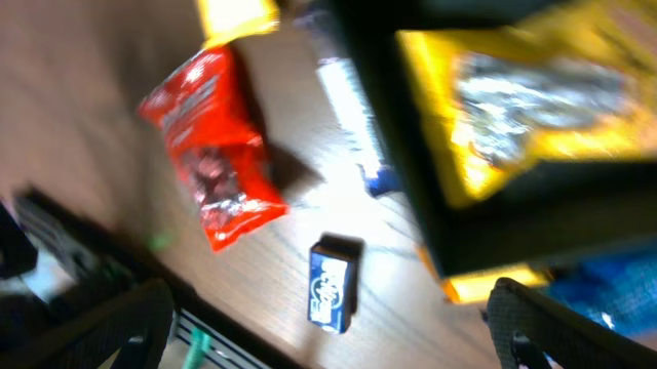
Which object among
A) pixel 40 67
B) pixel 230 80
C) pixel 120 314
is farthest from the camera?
pixel 40 67

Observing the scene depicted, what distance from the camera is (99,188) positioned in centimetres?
40.7

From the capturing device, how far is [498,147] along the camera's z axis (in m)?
0.183

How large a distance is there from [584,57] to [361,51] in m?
0.110

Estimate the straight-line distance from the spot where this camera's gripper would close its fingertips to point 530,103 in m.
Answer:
0.150

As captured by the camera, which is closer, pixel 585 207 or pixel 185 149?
pixel 585 207

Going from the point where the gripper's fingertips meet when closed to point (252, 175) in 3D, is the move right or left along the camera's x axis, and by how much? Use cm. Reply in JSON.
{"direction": "left", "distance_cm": 5.9}

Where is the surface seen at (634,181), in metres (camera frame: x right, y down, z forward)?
(0.183, -0.001, 0.195)

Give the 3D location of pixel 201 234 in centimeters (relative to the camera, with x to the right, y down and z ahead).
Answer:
(-13.4, 5.5, 36.0)

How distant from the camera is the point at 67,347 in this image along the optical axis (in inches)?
2.43

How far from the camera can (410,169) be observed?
7.64 inches

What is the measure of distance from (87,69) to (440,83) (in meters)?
0.363

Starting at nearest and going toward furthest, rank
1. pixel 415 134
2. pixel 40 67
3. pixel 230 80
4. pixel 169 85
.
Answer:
pixel 415 134 < pixel 230 80 < pixel 169 85 < pixel 40 67

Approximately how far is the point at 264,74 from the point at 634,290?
0.281 m

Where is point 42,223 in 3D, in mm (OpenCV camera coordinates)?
(-380, 55, 443)

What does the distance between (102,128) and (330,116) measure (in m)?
0.277

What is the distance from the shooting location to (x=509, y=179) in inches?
8.78

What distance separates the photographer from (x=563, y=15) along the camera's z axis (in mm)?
176

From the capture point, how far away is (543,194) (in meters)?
0.218

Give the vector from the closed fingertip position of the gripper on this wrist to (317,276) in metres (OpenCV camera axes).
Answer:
(-0.007, 0.045, 0.192)

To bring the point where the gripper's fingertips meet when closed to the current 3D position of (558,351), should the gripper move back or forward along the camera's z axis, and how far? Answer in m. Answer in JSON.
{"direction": "back", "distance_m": 0.030}

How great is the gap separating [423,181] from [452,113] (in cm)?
4.8

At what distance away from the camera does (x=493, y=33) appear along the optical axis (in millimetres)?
185

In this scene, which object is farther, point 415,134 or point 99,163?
point 99,163

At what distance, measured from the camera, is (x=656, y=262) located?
18.1 centimetres

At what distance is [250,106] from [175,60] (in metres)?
0.088
